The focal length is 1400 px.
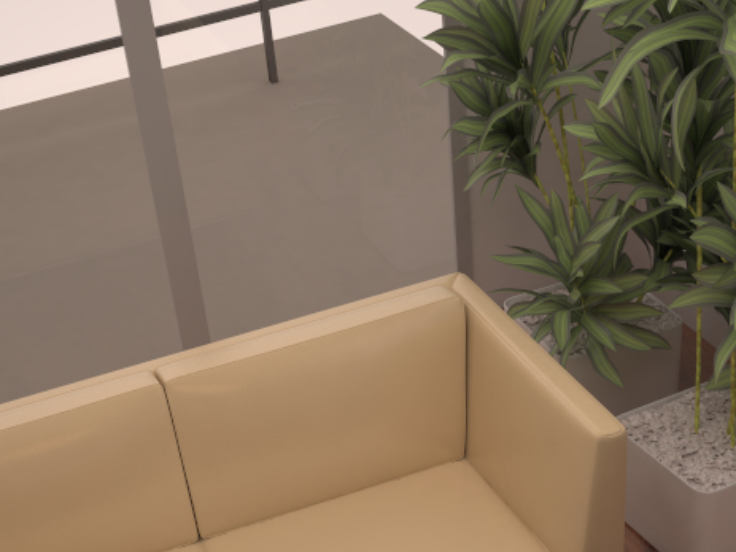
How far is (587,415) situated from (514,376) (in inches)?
12.0

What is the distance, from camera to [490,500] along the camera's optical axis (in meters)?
3.59

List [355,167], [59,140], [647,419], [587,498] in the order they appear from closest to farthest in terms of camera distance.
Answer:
[587,498] < [647,419] < [59,140] < [355,167]

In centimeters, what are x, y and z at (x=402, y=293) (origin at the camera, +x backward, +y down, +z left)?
(-376, 5, -9)

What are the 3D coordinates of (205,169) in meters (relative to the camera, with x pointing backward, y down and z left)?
(-4.55, -0.33, 0.52)

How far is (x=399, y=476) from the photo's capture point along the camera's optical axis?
370 centimetres

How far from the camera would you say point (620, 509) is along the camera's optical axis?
3245 mm

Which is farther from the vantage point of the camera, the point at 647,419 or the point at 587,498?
the point at 647,419

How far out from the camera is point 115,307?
462 centimetres

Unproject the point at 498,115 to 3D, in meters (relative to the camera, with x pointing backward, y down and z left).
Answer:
(-3.89, -0.41, -0.34)

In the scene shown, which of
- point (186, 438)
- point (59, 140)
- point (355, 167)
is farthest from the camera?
point (355, 167)

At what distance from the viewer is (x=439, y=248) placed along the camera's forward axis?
5016mm

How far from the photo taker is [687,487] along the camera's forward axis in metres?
3.73

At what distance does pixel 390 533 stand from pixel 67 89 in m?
1.72

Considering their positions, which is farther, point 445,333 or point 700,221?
point 445,333

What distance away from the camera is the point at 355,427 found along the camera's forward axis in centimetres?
359

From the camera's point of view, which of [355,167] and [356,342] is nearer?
[356,342]

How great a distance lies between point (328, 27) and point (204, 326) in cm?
104

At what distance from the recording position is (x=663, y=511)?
12.7 feet

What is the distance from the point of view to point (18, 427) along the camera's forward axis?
10.8 feet

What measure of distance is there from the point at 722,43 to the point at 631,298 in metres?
1.33

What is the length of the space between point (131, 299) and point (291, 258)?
0.56 meters

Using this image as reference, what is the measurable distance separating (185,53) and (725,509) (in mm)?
2064
